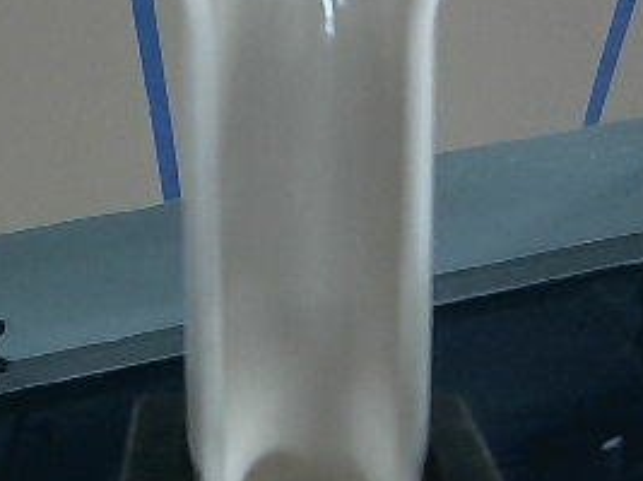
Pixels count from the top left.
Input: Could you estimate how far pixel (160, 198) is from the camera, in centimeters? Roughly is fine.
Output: approx. 60 centimeters
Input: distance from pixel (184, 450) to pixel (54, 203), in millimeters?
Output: approx. 462 millimeters
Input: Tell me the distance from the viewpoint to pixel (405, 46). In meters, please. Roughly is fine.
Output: approx. 0.14 meters
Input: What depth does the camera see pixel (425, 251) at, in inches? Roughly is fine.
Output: approx. 6 inches
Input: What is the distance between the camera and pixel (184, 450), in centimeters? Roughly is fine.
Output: approx. 14 centimeters
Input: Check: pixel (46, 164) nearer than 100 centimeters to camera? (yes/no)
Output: yes
